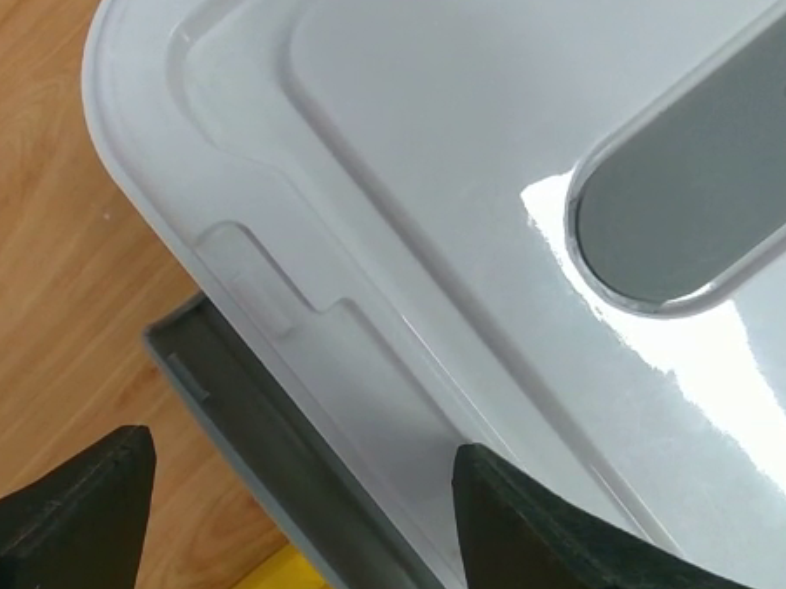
required lateral move for the white lid near (365, 89): right
forward end effector travel left to the white lid near (365, 89) (centimeters): 5
